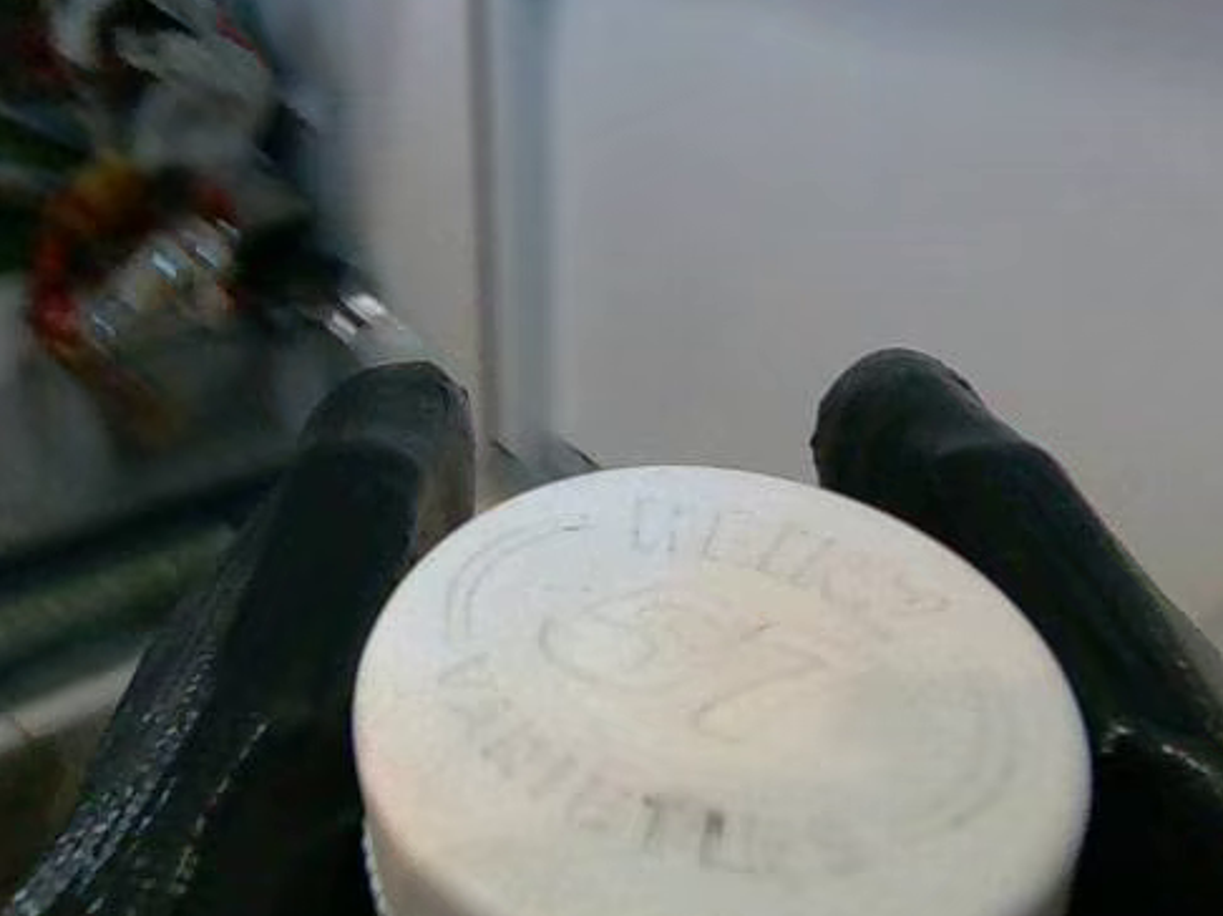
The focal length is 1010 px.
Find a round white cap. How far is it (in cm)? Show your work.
Pixel: (683, 708)
Endpoints: (356, 710), (1075, 710)
Size in pixels = 1075 − 356 = 719 px
Actual size ≈ 4.0 cm
Distance from the camera = focal length × actual size / size in pixels = 1010 × 4.0 / 719 = 5.6 cm
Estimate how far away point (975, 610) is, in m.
0.060
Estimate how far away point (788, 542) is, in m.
0.064
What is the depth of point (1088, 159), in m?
0.247
